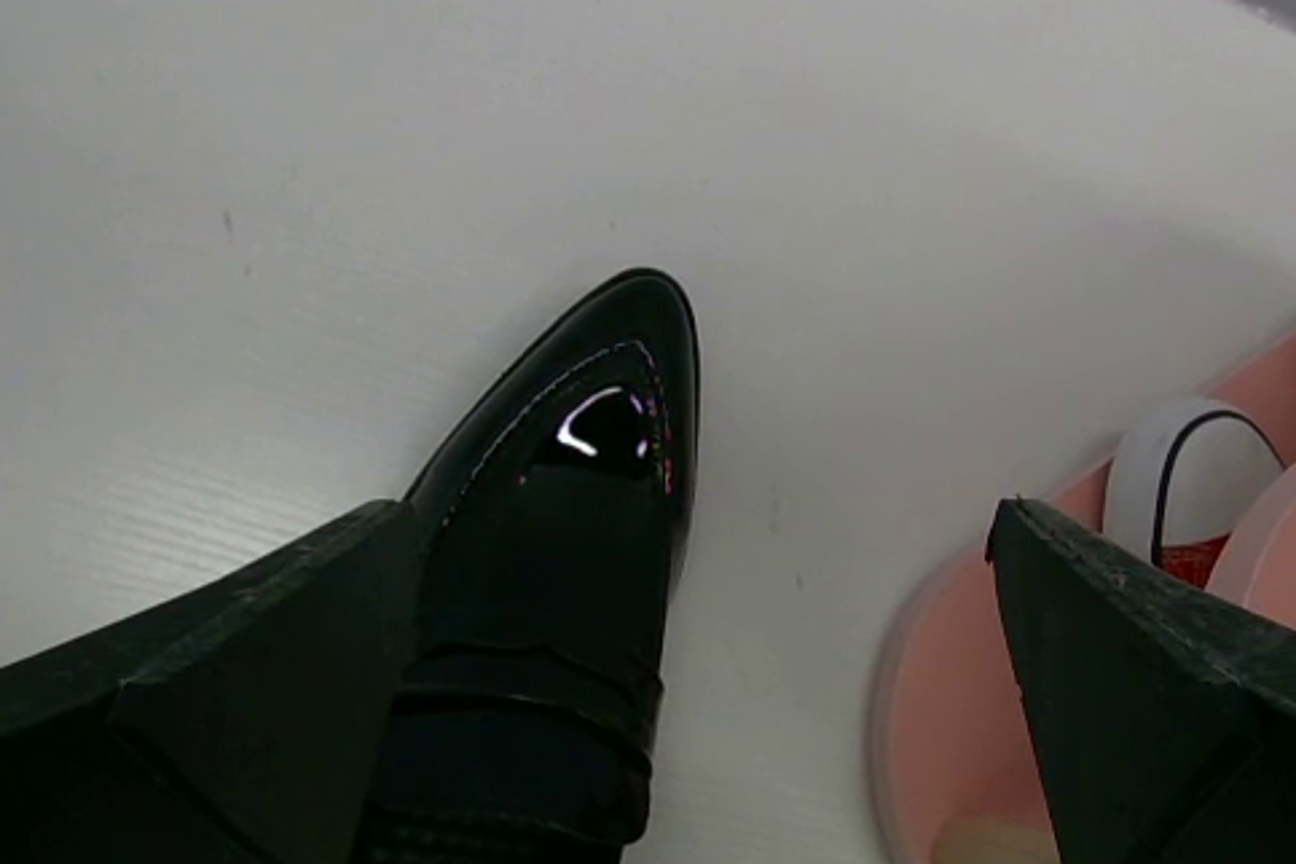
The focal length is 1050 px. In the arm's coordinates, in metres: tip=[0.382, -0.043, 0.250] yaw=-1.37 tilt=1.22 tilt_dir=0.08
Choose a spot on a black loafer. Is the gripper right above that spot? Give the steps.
Black loafer: pixel (554, 634)
Where the gripper would land: (551, 628)
Gap right in the image ~ 0.001 m
Gap up in the image ~ -0.001 m
Image right, in the arm's axes = (cos(yaw), sin(yaw)) = (cos(-1.37), sin(-1.37)) = (0.199, -0.980)
Image up, in the arm's axes = (-sin(yaw), cos(yaw)) = (0.980, 0.199)
Move = gap right * image right + gap up * image up = 0.001 * (0.199, -0.980) + (-0.001) * (0.980, 0.199) = (-0.001, -0.001) m
Goal = tip + move = (0.382, -0.043) + (-0.001, -0.001) = (0.381, -0.044) m
Distance to move = sqrt((-0.001)**2 + (-0.001)**2) = 0.001 m
Lined up (within 0.02 m)? 0.001 < 0.02, so yes
